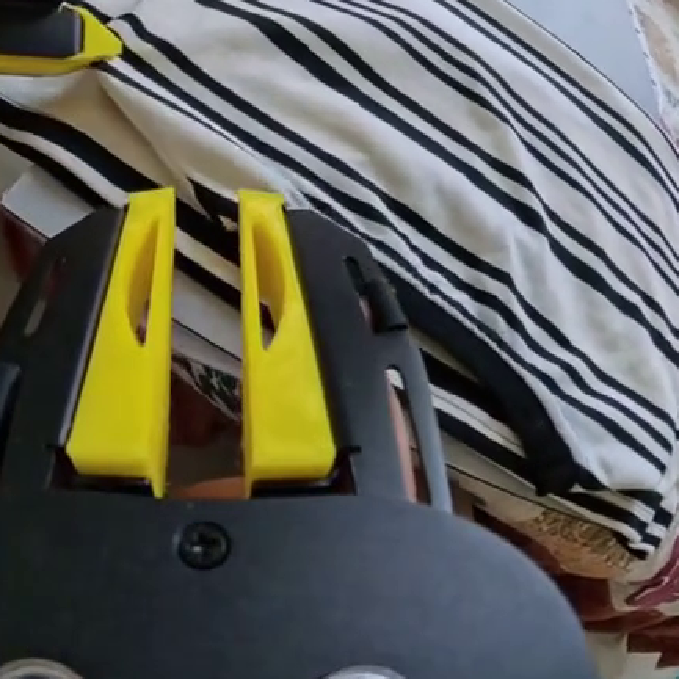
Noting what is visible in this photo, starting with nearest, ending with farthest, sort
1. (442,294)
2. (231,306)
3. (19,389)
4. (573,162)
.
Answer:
(19,389), (231,306), (442,294), (573,162)

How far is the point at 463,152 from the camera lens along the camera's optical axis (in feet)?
0.866

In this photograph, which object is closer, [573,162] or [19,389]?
[19,389]

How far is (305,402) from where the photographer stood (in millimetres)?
74

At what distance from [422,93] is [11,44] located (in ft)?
0.798

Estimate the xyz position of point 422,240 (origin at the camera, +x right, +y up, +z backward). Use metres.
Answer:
(0.047, 0.052, -0.246)

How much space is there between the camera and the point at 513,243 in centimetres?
26.5

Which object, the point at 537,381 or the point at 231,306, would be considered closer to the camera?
the point at 231,306

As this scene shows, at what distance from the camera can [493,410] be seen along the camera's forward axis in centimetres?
24.3

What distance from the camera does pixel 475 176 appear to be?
264 millimetres

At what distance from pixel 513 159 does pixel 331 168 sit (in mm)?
135

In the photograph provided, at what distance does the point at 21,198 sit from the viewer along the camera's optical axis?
170 millimetres

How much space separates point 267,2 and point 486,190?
0.619ft

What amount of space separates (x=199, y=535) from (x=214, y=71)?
240 millimetres

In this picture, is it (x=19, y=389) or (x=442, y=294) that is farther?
(x=442, y=294)

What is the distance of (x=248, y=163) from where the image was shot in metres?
0.202

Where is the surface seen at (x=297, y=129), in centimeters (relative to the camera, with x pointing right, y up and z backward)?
(-1.9, 11.4, -22.5)

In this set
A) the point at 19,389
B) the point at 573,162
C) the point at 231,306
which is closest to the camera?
the point at 19,389

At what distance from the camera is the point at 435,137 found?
25.9 cm

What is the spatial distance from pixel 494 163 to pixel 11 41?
28.2 cm

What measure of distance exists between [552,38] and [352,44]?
22.5 centimetres

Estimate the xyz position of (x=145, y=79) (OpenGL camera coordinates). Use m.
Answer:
(-0.102, 0.141, -0.195)

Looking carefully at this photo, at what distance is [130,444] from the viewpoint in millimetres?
63
